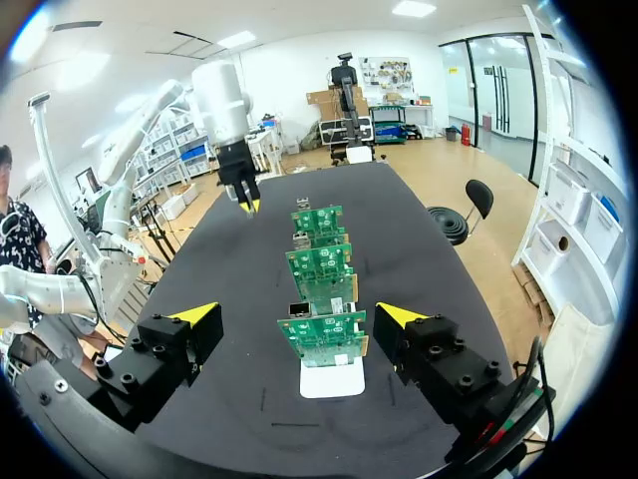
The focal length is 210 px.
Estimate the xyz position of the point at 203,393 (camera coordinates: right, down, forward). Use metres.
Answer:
(-0.148, 0.230, 0.211)

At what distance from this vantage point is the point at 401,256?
1.180 feet

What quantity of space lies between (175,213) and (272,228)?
3.015m

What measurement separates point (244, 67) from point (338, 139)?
2.305 m

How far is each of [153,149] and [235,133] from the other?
3.785 metres

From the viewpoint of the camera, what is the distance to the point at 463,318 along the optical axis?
0.736ft

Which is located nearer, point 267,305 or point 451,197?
point 267,305

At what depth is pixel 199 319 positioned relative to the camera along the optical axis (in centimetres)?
7.6

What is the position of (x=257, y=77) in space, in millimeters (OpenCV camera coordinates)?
(-914, -2896, 3047)

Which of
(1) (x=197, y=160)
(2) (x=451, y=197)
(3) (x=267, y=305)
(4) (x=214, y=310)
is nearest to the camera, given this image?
(4) (x=214, y=310)

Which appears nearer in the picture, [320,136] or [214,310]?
[214,310]

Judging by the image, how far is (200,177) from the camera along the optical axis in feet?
14.095

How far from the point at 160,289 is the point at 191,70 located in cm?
467.3

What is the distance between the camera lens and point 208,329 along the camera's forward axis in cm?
8.2

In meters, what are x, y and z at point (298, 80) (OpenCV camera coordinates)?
(-0.154, -2.781, 3.094)

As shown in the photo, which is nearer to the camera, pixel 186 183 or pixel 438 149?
pixel 438 149

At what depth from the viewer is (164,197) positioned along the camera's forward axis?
365.0 cm

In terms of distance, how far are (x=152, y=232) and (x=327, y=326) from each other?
6.220 feet

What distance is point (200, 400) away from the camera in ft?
0.657

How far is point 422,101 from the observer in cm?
325.0

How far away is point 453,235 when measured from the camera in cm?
90.5

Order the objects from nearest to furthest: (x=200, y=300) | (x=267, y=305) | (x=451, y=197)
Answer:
(x=267, y=305), (x=200, y=300), (x=451, y=197)

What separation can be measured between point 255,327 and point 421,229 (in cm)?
37.5
